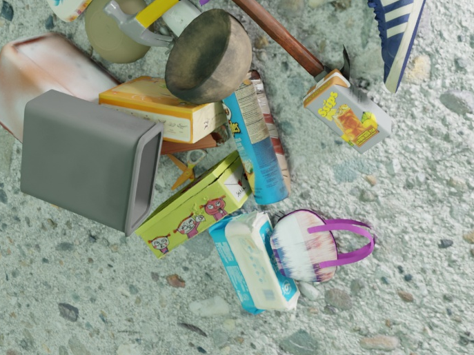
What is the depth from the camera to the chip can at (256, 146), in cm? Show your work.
Edge pixels: (240, 84), (278, 201)
Physical size across the view ≈ 21.4 cm
Apparent size = sqrt((278 - 240)^2 + (201 - 84)^2) = 123 px
Focal length ≈ 630 px
Distance from the camera = focal length * physical size / apparent size = 630 * 21.4 / 123 = 109.6 cm
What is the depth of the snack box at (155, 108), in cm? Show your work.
Edge pixels: (112, 88), (214, 130)
Physical size across the view ≈ 20.0 cm
Apparent size = sqrt((214 - 112)^2 + (130 - 88)^2) = 110 px
Distance from the camera = focal length * physical size / apparent size = 630 * 20.0 / 110 = 114.5 cm
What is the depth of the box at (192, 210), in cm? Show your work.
Edge pixels: (147, 245), (245, 173)
Physical size across the view ≈ 22.6 cm
Apparent size = sqrt((245 - 147)^2 + (245 - 173)^2) = 122 px
Distance from the camera = focal length * physical size / apparent size = 630 * 22.6 / 122 = 116.7 cm
